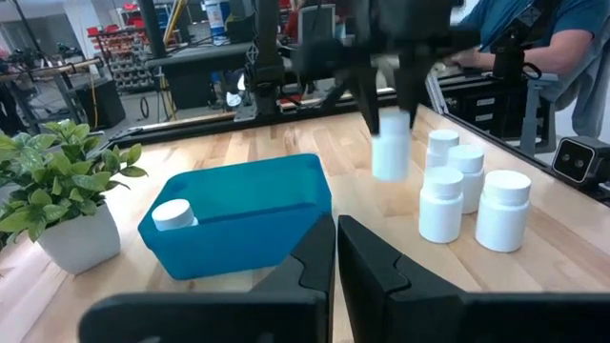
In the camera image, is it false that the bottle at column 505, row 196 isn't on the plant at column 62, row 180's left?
No
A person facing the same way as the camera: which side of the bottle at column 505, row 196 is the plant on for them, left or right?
Left
